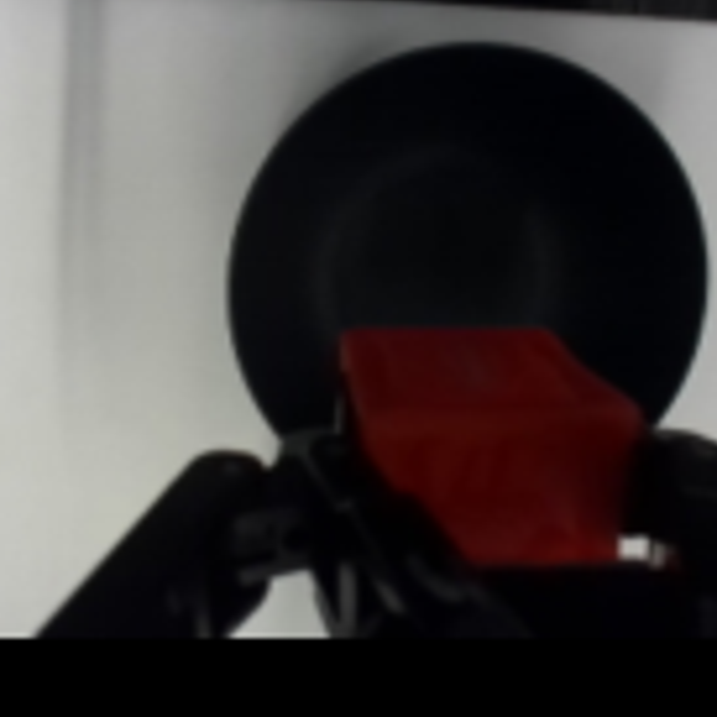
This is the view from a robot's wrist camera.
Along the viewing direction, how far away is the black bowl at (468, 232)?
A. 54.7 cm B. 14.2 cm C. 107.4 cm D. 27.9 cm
D. 27.9 cm
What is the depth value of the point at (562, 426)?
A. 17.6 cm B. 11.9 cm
B. 11.9 cm
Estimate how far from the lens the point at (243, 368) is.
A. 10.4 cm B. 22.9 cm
B. 22.9 cm
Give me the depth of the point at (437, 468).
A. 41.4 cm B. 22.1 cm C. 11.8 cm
C. 11.8 cm
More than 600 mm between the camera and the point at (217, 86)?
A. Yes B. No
B. No
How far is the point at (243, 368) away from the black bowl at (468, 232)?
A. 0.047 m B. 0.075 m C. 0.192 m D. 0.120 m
D. 0.120 m
